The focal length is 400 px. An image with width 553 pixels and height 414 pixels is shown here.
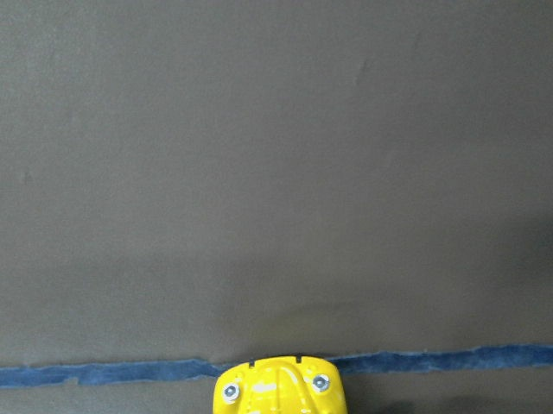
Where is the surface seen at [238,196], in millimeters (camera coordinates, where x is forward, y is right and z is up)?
(145, -14, 5)

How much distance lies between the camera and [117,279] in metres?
0.153

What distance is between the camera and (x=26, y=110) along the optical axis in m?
0.144

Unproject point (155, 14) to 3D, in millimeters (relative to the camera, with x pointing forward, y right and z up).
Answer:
(135, -41, 66)

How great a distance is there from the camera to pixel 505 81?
13.3 cm

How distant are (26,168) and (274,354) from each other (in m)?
0.116

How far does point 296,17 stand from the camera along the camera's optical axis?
0.437 feet

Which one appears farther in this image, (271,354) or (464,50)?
(271,354)

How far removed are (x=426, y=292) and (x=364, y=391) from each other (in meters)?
0.046

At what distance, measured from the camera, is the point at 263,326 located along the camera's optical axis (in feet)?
0.504

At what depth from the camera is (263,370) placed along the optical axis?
0.466 feet

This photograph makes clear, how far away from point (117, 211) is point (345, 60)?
97 mm

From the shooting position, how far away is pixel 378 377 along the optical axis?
155mm

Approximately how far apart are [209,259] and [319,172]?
52mm

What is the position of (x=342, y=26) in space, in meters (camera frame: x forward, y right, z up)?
(0.133, 0.022, 0.061)

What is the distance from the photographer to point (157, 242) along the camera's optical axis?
0.492ft

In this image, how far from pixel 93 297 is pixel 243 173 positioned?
3.00 inches

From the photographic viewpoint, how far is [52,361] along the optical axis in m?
0.161

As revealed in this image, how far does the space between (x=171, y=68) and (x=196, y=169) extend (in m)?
0.036
